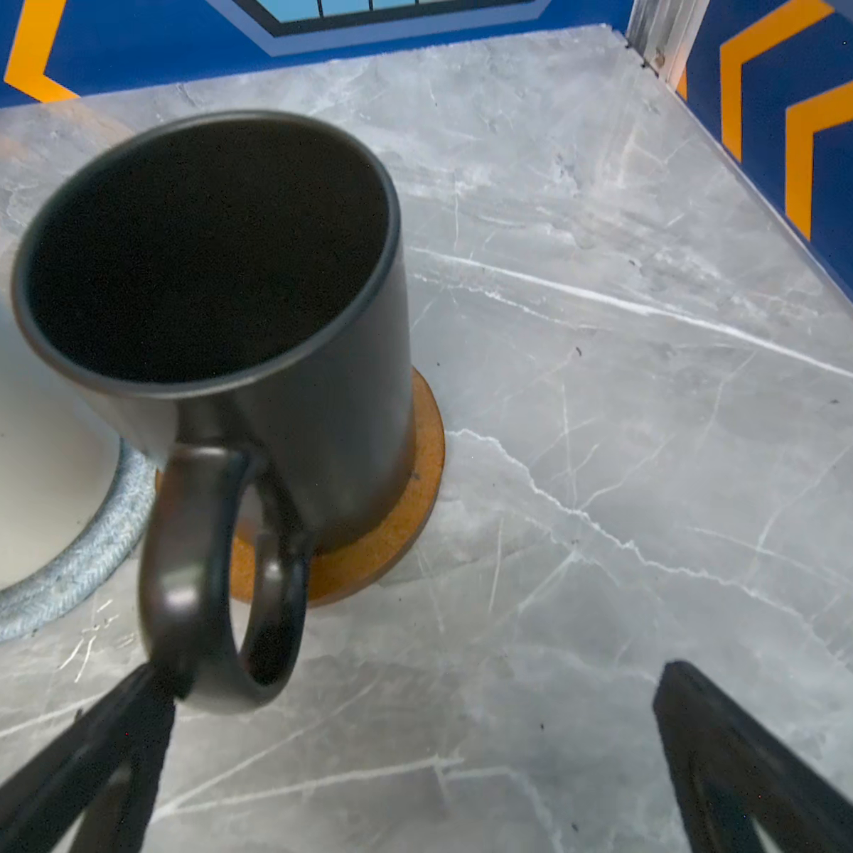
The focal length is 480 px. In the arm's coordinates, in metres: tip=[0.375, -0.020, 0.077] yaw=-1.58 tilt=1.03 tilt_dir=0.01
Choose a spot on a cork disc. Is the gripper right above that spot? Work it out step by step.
Cork disc: at (345, 570)
Spot straight below the gripper: (423, 703)
Gap right in the picture ≈ -0.026 m
Gap up in the picture ≈ 0.037 m
Picture right, in the arm's axes = (cos(yaw), sin(yaw)) = (cos(-1.58), sin(-1.58)) = (-0.009, -1.000)
Picture up, in the arm's axes = (-sin(yaw), cos(yaw)) = (1.000, -0.009)
Move = gap right × picture right + gap up × picture up = -0.026 × (-0.009, -1.000) + 0.037 × (1.000, -0.009) = (0.037, 0.026) m
Goal = tip + move = (0.375, -0.020) + (0.037, 0.026) = (0.412, 0.006) m
Length of the move = √(0.037² + 0.026²) = 0.045 m
Lined up (within 0.02 m)? 0.045 ≥ 0.02, so no
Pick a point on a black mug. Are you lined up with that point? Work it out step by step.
Black mug: at (212, 297)
Spot straight below the gripper: (423, 703)
Gap right in the picture ≈ -0.066 m
Gap up in the picture ≈ 0.105 m
Picture right, in the arm's axes = (cos(yaw), sin(yaw)) = (cos(-1.58), sin(-1.58)) = (-0.009, -1.000)
Picture up, in the arm's axes = (-sin(yaw), cos(yaw)) = (1.000, -0.009)
Move = gap right × picture right + gap up × picture up = -0.066 × (-0.009, -1.000) + 0.105 × (1.000, -0.009) = (0.106, 0.065) m
Goal = tip + move = (0.375, -0.020) + (0.106, 0.065) = (0.481, 0.045) m
Length of the move = √(0.106² + 0.065²) = 0.124 m
Lined up (within 0.02 m)? 0.124 ≥ 0.02, so no
